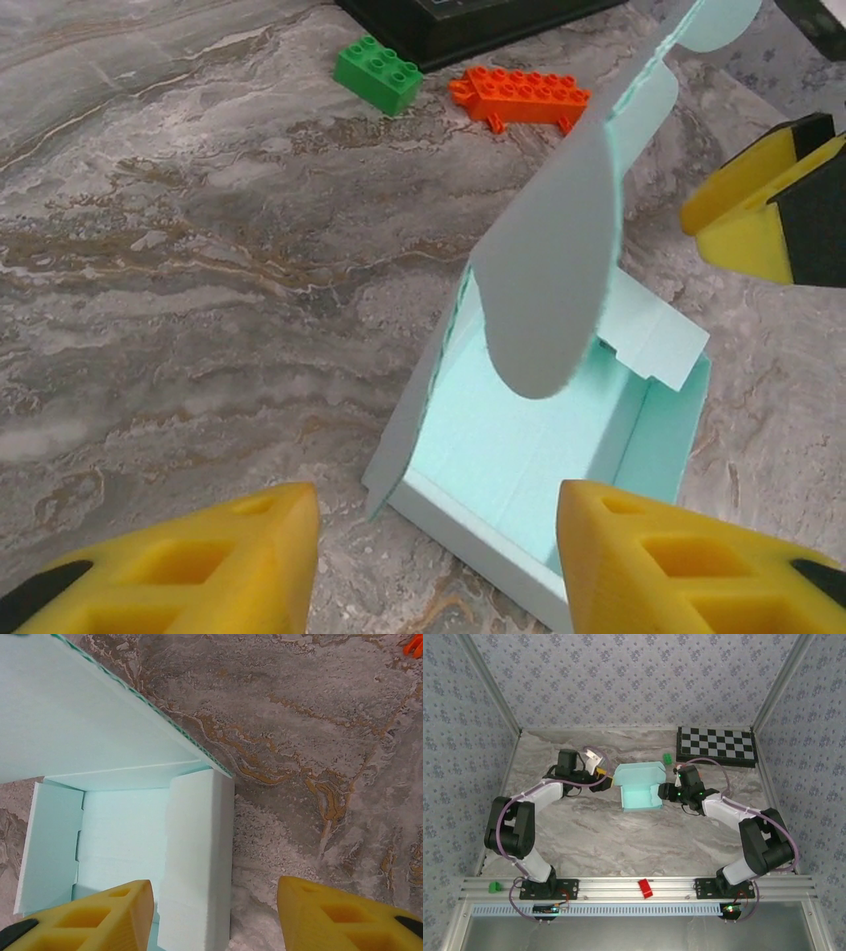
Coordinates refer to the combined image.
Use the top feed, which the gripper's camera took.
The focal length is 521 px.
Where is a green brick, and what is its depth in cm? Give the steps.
Location: (377, 73)
Edges: (340, 50), (414, 99)
Size in pixels = √((414 - 340)² + (99 - 50)²) = 89 px
Physical size ≈ 5.5 cm
Distance = focal length × physical size / size in pixels = 521 × 5.5 / 89 = 32.2 cm
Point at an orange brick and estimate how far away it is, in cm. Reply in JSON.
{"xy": [522, 96], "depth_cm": 36.8}
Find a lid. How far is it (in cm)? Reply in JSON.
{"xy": [555, 264], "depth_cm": 7.6}
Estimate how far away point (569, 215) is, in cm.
7.4
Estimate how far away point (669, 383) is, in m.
0.253
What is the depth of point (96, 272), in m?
0.222
